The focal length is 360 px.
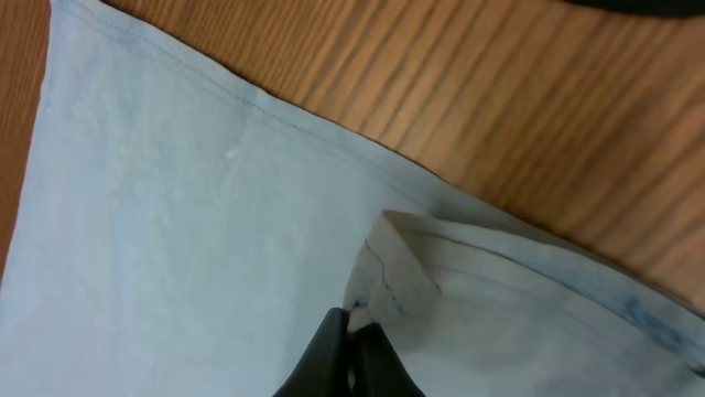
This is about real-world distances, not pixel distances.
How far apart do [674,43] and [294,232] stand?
0.17 meters

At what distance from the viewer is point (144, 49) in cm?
19.6

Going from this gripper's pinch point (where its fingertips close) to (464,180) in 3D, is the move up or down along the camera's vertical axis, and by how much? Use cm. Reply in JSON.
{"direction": "up", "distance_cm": 4.2}

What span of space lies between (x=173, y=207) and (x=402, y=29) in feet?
0.51

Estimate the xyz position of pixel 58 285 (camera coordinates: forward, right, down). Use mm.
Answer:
(242, -199, 60)

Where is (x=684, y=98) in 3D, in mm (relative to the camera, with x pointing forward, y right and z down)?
(127, 120, -35)

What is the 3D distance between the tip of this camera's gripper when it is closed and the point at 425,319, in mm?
80

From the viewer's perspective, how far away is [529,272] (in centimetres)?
14.7

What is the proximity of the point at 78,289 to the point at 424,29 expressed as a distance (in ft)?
0.87

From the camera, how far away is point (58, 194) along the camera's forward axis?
232 mm

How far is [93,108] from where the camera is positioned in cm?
21.3

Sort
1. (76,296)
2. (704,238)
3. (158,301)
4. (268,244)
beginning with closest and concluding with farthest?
(704,238) → (268,244) → (158,301) → (76,296)

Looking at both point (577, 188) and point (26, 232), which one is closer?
point (577, 188)

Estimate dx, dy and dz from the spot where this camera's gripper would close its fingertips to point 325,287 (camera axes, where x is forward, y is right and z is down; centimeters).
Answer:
(8.4, -1.2, 1.0)

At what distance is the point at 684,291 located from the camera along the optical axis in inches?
5.26

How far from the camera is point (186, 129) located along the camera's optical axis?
0.19m

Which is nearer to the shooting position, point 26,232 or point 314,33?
point 314,33

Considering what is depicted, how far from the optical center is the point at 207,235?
198mm

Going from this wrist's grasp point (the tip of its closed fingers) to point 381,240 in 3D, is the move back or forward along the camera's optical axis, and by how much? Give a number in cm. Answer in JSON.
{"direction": "forward", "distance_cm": 6.8}

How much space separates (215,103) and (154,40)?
0.05 m

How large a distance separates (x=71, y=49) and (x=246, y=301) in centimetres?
18.4

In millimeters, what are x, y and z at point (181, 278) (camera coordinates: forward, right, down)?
(208, -98, 47)

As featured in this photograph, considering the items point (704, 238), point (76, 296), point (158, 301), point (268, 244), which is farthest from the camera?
point (76, 296)

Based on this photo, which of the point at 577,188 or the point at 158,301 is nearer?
the point at 577,188

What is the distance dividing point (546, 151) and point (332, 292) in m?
0.12

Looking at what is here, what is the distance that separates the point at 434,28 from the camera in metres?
0.15

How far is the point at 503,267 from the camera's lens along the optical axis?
0.493 feet
